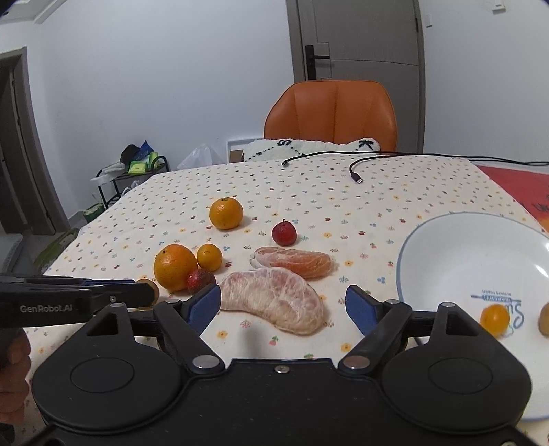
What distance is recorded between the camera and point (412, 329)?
0.260ft

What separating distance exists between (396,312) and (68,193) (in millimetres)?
3037

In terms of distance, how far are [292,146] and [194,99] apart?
3.759 ft

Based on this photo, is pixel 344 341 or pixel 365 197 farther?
pixel 365 197

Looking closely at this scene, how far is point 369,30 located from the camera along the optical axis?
1208 mm

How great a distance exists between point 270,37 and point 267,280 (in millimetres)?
1668

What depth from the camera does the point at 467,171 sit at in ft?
1.270

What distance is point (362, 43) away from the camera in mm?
1265

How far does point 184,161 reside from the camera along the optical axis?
1.561m

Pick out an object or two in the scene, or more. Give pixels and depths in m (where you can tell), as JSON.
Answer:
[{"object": "orange chair", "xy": [331, 117], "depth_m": 0.855}, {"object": "white plate", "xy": [457, 254], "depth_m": 0.188}, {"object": "black cable", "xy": [356, 176]}, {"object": "little orange fruit", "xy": [494, 320]}]

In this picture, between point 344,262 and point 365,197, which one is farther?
point 365,197

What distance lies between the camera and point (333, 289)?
0.202 m

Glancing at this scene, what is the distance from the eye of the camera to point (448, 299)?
0.162 m

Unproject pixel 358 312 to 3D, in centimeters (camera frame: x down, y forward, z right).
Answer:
(4.3, 11.4, 4.0)

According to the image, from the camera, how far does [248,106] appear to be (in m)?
1.585

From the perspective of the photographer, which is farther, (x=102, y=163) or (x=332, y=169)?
(x=102, y=163)

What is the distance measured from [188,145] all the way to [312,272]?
1794 millimetres

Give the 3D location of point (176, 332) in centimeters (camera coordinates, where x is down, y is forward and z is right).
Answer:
(3.3, 6.9, -3.0)
